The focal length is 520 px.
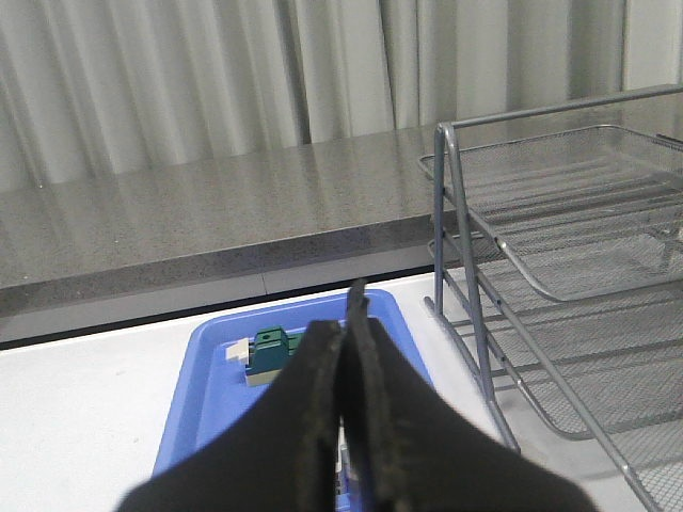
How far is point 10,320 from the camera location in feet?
2.346

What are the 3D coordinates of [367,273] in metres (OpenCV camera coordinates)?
(0.037, 0.056, 0.760)

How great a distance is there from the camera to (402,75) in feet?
3.885

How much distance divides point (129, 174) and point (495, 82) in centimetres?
85.7

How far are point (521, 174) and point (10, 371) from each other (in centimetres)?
68.3

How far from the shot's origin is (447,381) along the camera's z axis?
550 millimetres

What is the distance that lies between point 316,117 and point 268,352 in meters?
0.729

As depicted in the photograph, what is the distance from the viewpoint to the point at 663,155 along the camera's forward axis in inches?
22.82

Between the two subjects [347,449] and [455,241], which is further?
[455,241]

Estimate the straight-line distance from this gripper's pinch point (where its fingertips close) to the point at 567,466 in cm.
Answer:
40.5

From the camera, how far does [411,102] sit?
1.203 m

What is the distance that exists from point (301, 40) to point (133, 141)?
43.4 cm

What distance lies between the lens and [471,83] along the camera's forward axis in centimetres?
125.1

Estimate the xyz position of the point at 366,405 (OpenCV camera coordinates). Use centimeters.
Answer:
(0.4, 2.5, 7.8)

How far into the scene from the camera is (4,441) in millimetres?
554

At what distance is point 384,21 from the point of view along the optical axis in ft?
3.825

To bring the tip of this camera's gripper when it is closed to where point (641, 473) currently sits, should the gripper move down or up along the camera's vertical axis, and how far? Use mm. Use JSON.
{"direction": "down", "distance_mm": 157}

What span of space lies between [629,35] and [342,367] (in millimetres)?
1407

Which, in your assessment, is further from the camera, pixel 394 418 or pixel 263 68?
pixel 263 68

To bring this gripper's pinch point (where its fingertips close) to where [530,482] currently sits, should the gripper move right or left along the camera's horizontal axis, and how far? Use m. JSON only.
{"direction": "right", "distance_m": 0.020}

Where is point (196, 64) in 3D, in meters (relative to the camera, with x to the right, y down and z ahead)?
(-0.310, -0.364, 1.130)

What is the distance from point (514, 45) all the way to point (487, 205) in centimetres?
82.8

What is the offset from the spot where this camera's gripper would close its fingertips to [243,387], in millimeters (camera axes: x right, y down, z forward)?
(-107, 134, 461)

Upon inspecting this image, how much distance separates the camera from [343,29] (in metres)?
1.136

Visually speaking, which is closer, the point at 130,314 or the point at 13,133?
the point at 130,314

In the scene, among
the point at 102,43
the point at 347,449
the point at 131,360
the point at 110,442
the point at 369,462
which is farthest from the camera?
the point at 102,43

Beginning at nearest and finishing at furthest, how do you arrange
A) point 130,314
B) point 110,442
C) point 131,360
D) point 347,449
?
point 347,449 < point 110,442 < point 131,360 < point 130,314
